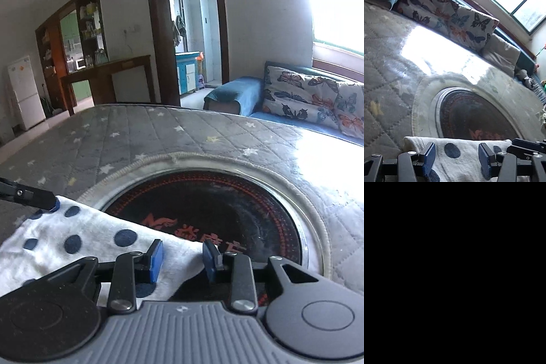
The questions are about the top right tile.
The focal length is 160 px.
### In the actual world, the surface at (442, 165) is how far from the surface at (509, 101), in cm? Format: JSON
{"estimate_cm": 37.3}

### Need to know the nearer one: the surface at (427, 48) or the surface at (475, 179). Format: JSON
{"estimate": "surface at (475, 179)"}

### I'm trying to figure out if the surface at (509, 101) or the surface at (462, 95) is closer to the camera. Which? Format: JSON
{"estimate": "surface at (462, 95)"}

